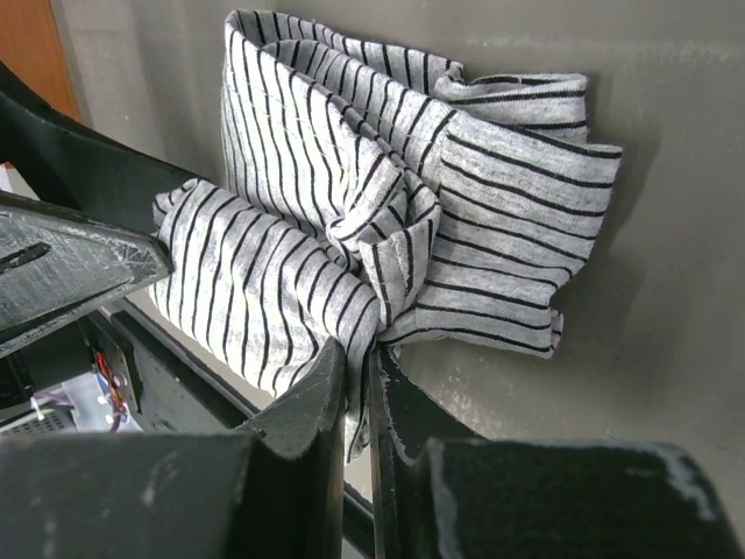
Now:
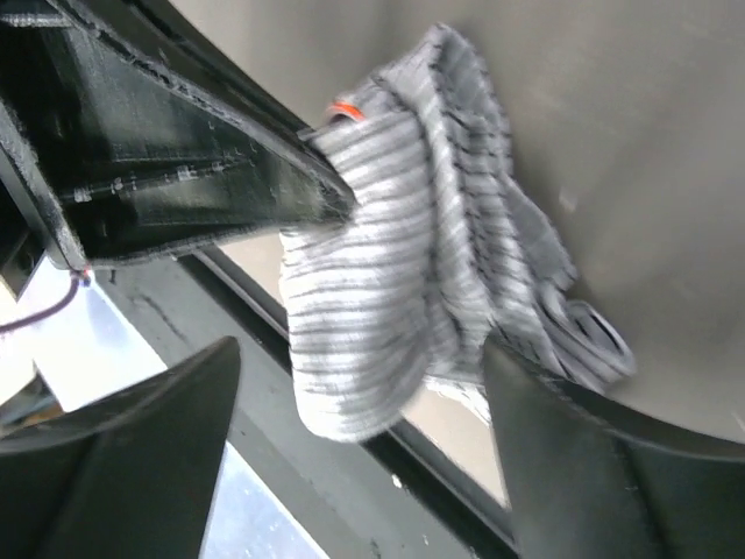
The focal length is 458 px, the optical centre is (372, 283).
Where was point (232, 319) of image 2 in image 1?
[226, 426]
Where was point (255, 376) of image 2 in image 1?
hidden
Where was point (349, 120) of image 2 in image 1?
moved
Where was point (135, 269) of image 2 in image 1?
[154, 397]
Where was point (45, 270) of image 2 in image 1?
[101, 415]
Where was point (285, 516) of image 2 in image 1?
out of view
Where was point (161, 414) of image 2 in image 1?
on the gripper
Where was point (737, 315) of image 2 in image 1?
[559, 317]
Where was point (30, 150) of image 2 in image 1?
out of view
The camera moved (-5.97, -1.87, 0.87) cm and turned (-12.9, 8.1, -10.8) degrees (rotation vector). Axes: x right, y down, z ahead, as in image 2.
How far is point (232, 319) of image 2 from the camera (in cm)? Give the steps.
In image 1: (226, 426)
Lens distortion: small
Without the rotation = (226, 426) rotated by (12.9, -8.1, 10.8) degrees = (142, 288)
Shift in x = 142 - 232 = -90 px
Pixels from centre = 142 - 372 = -230 px
Depth = (focal length · move right - pixels from centre · move ahead) / shift = (458 · (-5.97) - (-230) · 0.87) / (-90) = (-2734.26 - (-200.1)) / (-90) = -2534.16 / (-90) = 28.2 cm
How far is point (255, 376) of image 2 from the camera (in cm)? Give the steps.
In image 1: hidden, so can't triangulate
Depth by eye ≈ 28.4 cm
